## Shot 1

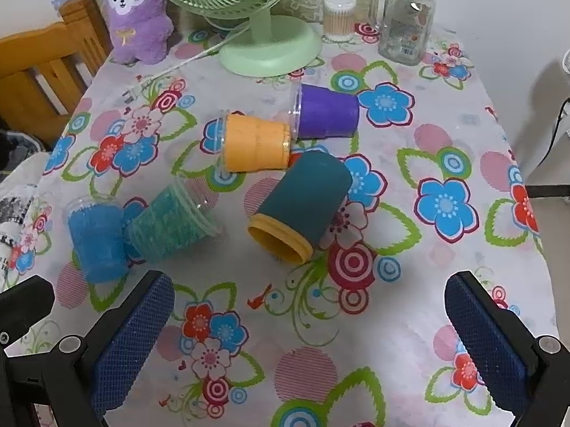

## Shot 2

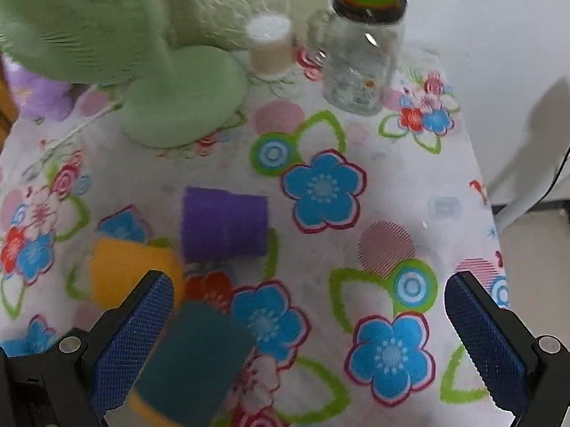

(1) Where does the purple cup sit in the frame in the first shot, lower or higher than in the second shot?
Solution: higher
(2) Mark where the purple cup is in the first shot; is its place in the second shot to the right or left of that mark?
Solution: left
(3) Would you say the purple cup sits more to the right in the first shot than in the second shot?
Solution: yes
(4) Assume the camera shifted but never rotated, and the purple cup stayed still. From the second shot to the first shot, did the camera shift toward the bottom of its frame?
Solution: yes
